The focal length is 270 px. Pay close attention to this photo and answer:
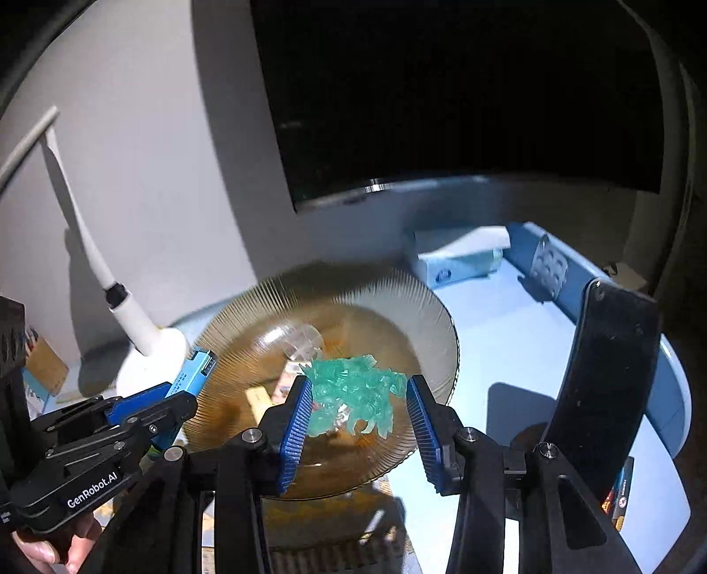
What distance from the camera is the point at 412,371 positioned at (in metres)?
0.28

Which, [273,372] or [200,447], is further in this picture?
[273,372]

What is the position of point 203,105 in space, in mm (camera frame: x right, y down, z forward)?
(-190, -258, 223)

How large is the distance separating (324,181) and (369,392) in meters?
0.21

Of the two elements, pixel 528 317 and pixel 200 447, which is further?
pixel 528 317

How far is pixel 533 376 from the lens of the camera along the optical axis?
24.7cm

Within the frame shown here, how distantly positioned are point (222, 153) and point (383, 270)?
257 mm

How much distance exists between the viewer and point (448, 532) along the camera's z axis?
0.508 ft

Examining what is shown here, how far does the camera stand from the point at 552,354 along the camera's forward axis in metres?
0.26

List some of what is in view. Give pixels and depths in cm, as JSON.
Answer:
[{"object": "light blue tissue box", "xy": [455, 261], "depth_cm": 35.6}, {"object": "pale blue tabletop", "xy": [508, 336], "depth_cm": 29.5}]

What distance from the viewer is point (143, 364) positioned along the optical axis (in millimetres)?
327

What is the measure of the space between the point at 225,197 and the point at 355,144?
0.644ft

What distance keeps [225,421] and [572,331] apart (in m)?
0.42

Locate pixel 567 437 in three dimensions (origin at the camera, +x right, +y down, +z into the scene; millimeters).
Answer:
(133, 79, 119)

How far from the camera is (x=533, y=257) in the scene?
0.34m

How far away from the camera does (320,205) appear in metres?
0.26

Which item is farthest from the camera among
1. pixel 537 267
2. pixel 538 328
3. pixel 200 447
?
pixel 537 267

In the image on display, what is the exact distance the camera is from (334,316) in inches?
13.18
